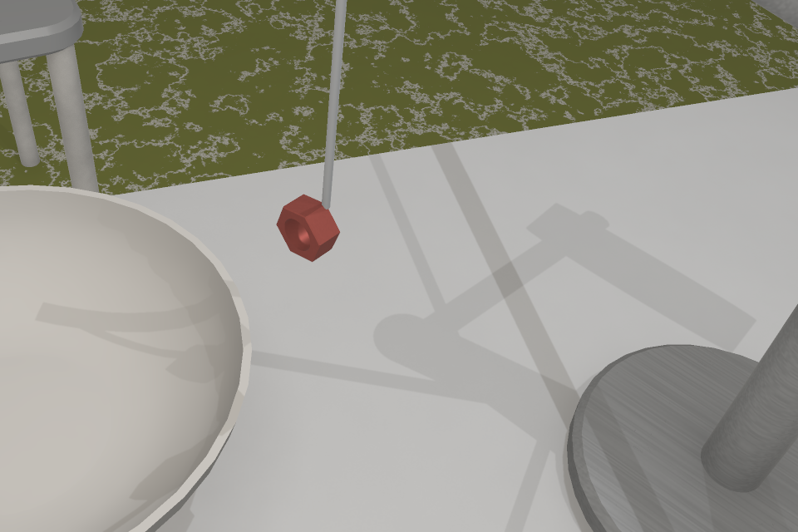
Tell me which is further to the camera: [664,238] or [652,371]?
[664,238]

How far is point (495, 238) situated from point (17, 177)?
3.689 ft

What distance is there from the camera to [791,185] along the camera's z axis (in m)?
0.483

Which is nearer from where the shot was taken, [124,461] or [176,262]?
[124,461]

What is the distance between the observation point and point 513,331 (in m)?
0.382

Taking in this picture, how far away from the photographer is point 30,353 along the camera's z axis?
1.111 feet

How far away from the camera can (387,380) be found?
0.355 metres

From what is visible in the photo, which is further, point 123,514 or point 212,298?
point 212,298

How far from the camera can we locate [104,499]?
29.8 centimetres

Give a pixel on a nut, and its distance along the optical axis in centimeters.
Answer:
[313, 224], 24.6 centimeters

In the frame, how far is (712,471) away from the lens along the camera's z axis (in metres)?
0.322

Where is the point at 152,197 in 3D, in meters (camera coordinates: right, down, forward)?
(-0.119, -0.033, 0.416)

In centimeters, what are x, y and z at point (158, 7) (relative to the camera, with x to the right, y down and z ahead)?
(-48.5, -52.0, 173.4)

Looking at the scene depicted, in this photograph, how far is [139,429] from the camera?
32.0 centimetres

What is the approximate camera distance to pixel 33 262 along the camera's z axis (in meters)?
0.351

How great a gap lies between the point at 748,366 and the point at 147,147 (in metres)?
1.226

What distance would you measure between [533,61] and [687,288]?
4.654 ft

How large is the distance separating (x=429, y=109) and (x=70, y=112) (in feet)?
2.683
